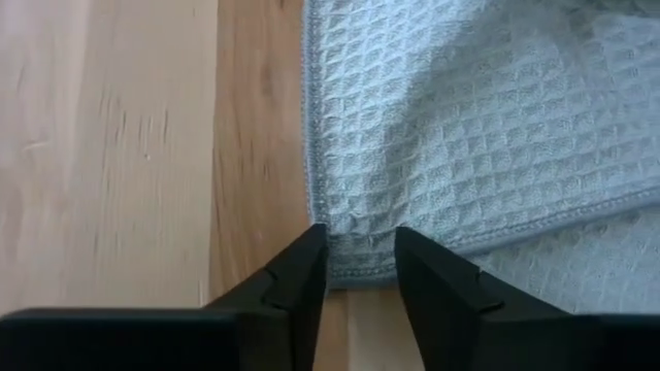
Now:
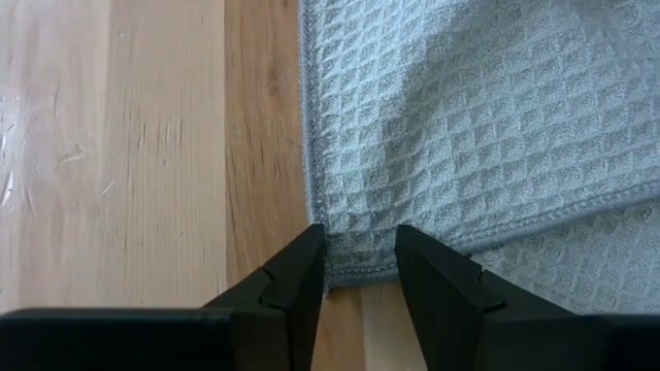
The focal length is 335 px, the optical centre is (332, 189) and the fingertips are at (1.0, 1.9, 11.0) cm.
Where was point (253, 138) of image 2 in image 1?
[243, 137]
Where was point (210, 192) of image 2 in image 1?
[195, 189]
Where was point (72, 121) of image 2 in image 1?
[39, 105]
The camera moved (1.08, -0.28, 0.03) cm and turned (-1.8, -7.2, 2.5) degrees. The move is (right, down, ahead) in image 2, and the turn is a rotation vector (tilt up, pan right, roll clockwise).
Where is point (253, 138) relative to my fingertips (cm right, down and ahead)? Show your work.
Match in image 1: (243, 137)
Lens distortion: small
With the camera's turn undone = (243, 137) rotated by (1.8, 7.2, -2.5) degrees = (284, 131)
Disparity in x = 284 - 253 = 31 px
Pixels from centre = 284 - 332 = -48 px
Depth = (focal length * move right - pixels from centre * move ahead) / disparity = (335 * 1.08 - (-48) * 0.03) / 31 = (361.8 - (-1.44)) / 31 = 363.24 / 31 = 11.7 cm
Right of the camera = (x - centre x) * depth / focal length = (253 - 332) * 11.7 / 335 = -2.8 cm
Down from the camera = (y - centre y) * depth / focal length = (138 - 189) * 11.7 / 335 = -1.8 cm
Offset = (right, down, depth) - fingertips = (-2.8, -1.8, 11.7) - (1.0, 1.9, 11.0) = (-3.8, -3.7, 0.7) cm
Is that point where the fingertips would close? no
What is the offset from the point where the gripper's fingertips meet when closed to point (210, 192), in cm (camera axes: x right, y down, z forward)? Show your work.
Match in image 1: (195, 189)
Lens distortion: small
With the camera's turn undone = (195, 189) rotated by (1.8, 7.2, -2.5) degrees = (242, 184)
Disparity in x = 242 - 210 = 32 px
Pixels from centre = 242 - 332 = -90 px
Depth = (focal length * move right - pixels from centre * move ahead) / disparity = (335 * 1.08 - (-90) * 0.03) / 32 = (361.8 - (-2.7)) / 32 = 364.5 / 32 = 11.4 cm
Right of the camera = (x - centre x) * depth / focal length = (210 - 332) * 11.4 / 335 = -4.2 cm
Down from the camera = (y - centre y) * depth / focal length = (192 - 189) * 11.4 / 335 = 0.1 cm
Offset = (right, down, depth) - fingertips = (-4.2, 0.1, 11.4) - (1.0, 1.9, 11.0) = (-5.2, -1.8, 0.4) cm
Is that point where the fingertips would close? no
